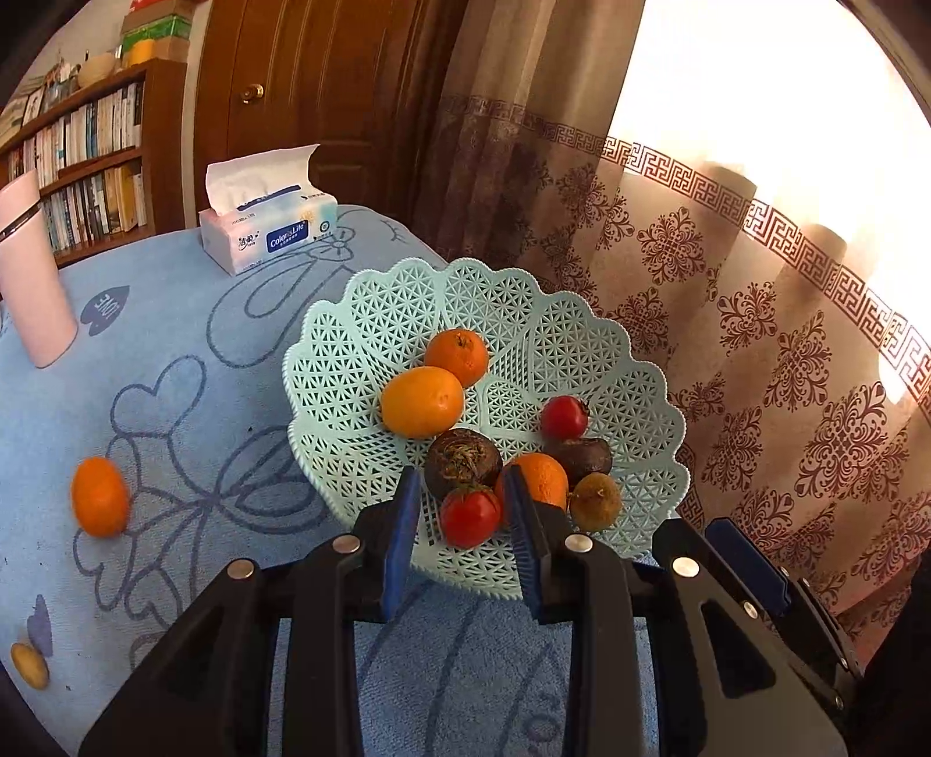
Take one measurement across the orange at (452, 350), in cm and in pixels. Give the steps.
Physical size ≈ 3.8 cm
Edge pixels: (432, 338), (486, 370)
Size in pixels = √((486 − 432)² + (370 − 338)²) = 63 px
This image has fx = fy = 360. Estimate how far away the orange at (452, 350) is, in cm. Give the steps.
Distance from the camera = focal length × physical size / size in pixels = 360 × 3.8 / 63 = 21.7 cm
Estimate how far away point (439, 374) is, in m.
0.185
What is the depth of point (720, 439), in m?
0.450
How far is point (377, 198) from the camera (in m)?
1.095
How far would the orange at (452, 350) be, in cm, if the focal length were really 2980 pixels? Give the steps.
Distance from the camera = focal length × physical size / size in pixels = 2980 × 3.8 / 63 = 179.7 cm
